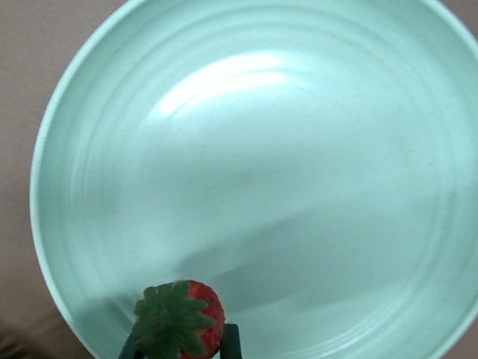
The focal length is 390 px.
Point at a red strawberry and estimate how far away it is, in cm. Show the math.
Pixel: (178, 330)
Endpoints: (136, 320), (222, 332)
Size in the image = √((222 − 136)² + (332 − 320)²) = 87 px
Actual size ≈ 3.0 cm
Depth = focal length × actual size ÷ size in the image = 390 × 3.0 ÷ 87 = 13.4 cm
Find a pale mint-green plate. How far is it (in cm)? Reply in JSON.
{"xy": [282, 131], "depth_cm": 17.0}
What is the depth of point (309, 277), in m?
0.18
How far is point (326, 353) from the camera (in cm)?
18.6
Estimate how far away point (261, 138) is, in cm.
17.0
